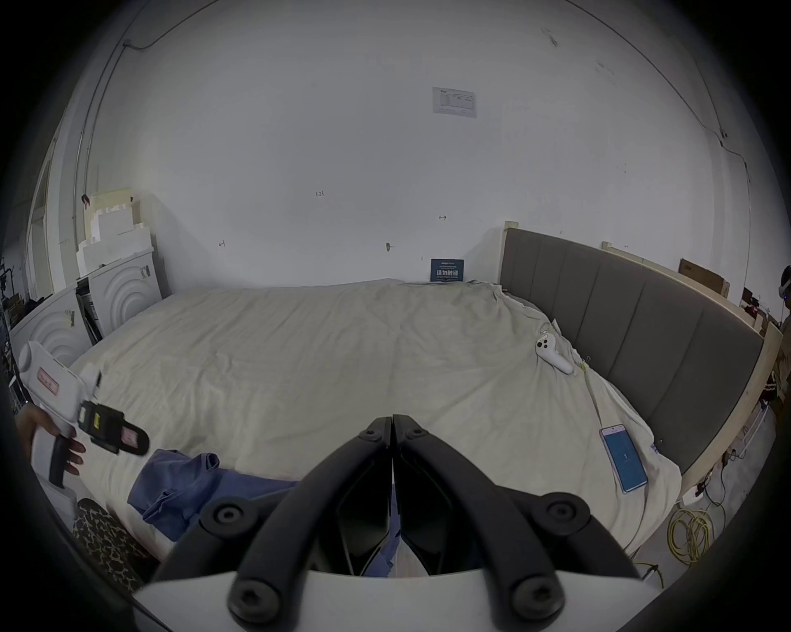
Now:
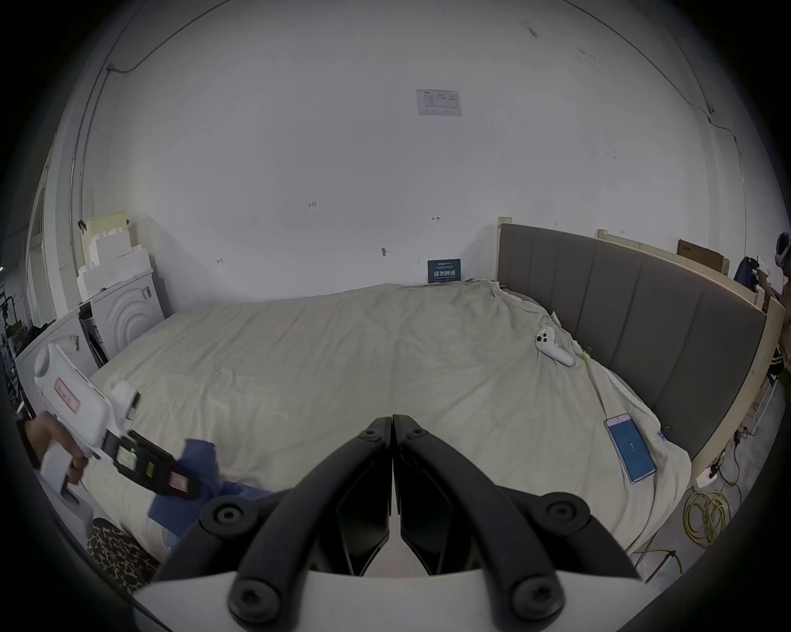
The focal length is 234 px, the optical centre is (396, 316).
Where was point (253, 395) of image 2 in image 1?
[249, 382]
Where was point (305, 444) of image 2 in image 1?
[301, 435]
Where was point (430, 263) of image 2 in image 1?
[434, 262]
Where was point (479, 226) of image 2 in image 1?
[485, 228]
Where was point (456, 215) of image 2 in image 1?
[463, 216]
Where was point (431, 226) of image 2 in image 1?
[437, 224]
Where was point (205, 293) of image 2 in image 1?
[205, 275]
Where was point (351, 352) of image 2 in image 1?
[351, 344]
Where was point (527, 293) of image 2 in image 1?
[529, 299]
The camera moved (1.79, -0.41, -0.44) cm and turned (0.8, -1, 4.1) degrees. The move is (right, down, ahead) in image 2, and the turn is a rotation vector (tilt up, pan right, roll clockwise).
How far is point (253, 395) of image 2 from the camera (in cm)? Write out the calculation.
Same point in image 1: (249, 382)
Lens distortion: too large to triangulate
Depth by eye ≈ 46.9 cm
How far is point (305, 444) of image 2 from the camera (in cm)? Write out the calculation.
Same point in image 1: (301, 435)
Lens distortion: too large to triangulate
Depth by eye ≈ 36.0 cm
